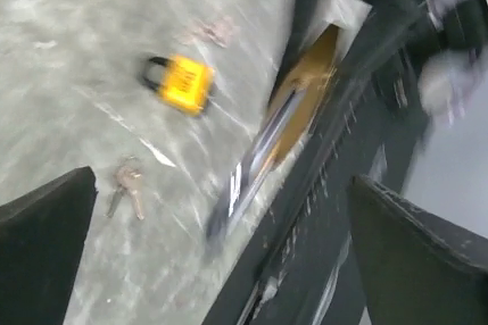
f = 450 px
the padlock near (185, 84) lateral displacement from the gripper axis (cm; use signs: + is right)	-4
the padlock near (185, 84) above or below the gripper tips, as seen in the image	above
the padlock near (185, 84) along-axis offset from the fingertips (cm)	21
